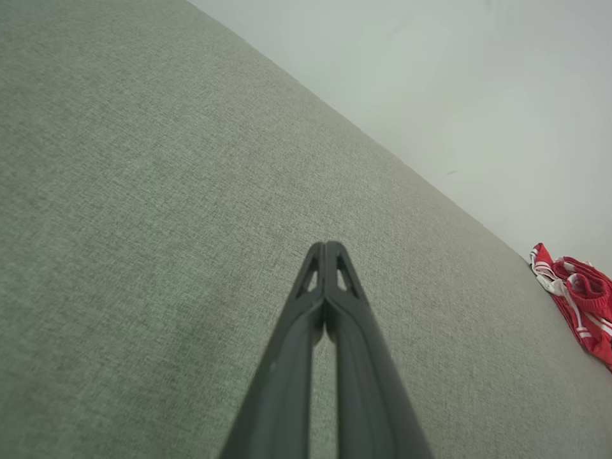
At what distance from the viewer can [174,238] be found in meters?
0.153

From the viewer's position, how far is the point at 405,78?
50.3cm

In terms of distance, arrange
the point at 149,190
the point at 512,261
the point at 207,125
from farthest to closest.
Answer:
the point at 512,261 > the point at 207,125 > the point at 149,190

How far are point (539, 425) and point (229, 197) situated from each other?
28.9 centimetres

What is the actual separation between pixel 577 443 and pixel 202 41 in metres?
0.497

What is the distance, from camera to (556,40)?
438 millimetres

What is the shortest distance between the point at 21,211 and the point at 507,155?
0.666 metres

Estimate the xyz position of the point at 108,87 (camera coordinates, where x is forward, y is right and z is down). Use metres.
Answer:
(0.185, -0.119, -0.085)

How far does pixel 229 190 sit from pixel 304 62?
41.6 cm

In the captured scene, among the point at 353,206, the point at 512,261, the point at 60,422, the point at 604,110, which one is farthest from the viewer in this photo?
the point at 604,110

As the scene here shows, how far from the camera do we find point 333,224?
220 millimetres

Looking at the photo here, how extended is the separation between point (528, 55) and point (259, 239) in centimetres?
54.6

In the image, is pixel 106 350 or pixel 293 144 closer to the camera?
pixel 106 350

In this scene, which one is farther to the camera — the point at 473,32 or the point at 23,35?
the point at 473,32

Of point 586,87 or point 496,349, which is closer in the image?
point 496,349

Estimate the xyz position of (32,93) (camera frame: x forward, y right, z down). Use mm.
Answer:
(156, -141, -70)

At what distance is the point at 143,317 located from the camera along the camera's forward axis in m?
0.129

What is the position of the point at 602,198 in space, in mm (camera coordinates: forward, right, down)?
(576, 595, -62)

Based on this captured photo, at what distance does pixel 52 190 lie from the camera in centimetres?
13.6

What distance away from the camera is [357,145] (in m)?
0.339

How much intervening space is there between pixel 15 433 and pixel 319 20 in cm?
55.5

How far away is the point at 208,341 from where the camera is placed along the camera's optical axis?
137 mm

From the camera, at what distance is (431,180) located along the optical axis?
0.609 m
